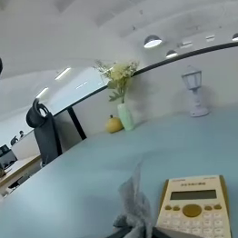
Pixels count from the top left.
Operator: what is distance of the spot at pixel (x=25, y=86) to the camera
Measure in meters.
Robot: approximately 4.75 metres
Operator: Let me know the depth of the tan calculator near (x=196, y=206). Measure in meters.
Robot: approximately 0.11 metres
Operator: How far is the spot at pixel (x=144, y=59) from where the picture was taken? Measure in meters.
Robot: approximately 5.96 metres
